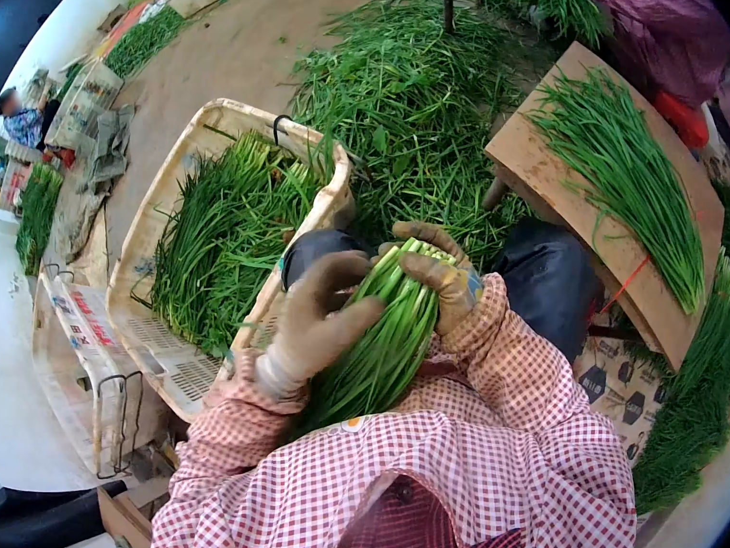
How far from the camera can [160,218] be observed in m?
0.651

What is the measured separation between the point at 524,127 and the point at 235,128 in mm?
687

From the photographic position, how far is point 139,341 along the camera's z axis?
0.608 metres

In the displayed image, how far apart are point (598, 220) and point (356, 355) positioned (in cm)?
43.1

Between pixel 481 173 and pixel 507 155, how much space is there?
38.2 centimetres

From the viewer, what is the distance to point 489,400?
296mm

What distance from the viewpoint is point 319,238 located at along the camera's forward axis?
440mm

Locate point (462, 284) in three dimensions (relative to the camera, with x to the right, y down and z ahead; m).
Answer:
(0.091, 0.010, 0.264)

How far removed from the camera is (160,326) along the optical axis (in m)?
0.748

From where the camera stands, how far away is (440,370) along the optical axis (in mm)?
354

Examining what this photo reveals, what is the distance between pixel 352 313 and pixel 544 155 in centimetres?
40.8

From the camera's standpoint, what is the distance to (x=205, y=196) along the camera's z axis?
2.227ft

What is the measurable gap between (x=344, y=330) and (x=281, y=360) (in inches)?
2.76

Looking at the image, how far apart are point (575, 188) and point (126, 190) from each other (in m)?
1.748

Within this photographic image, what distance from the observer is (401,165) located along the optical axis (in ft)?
2.331

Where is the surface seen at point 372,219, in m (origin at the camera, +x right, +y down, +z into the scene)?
(0.022, -0.148, 0.801)

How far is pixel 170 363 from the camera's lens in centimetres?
63.5

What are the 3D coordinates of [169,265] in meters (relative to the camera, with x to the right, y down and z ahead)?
(-0.572, -0.023, 0.727)
